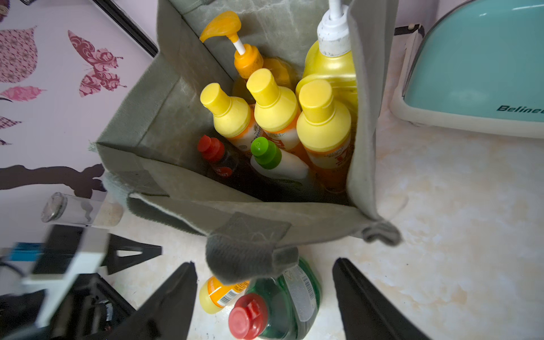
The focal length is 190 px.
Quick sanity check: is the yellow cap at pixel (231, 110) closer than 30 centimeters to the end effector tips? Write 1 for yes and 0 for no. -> 1
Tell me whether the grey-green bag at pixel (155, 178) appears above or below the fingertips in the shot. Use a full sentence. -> The grey-green bag at pixel (155, 178) appears above the fingertips in the shot.
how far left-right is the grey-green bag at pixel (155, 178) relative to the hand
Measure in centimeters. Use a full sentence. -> To be in line with the grey-green bag at pixel (155, 178), the fingertips should slide 9.6 centimeters left.
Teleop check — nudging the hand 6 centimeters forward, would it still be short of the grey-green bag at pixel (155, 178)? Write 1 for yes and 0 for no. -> 1
